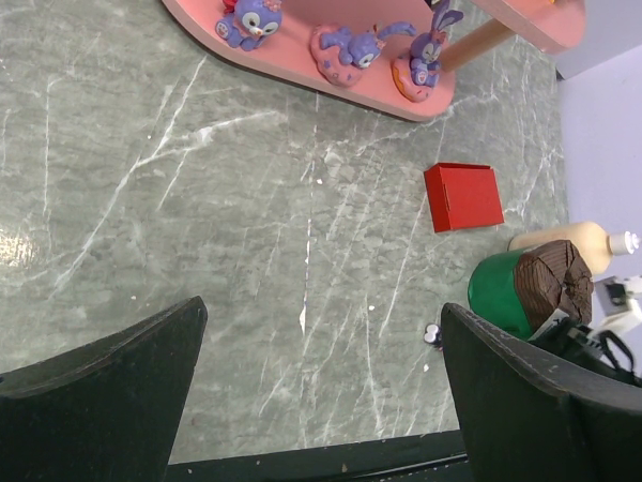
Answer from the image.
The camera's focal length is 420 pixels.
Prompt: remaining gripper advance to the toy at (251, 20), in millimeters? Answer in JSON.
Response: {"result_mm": 266}

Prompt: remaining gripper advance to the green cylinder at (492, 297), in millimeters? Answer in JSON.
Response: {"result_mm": 218}

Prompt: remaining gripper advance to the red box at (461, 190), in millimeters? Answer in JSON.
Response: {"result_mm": 333}

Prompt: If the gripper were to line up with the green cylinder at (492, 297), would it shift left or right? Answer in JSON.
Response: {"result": "right"}

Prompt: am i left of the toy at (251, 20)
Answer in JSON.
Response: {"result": false}

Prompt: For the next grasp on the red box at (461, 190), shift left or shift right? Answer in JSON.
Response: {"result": "right"}

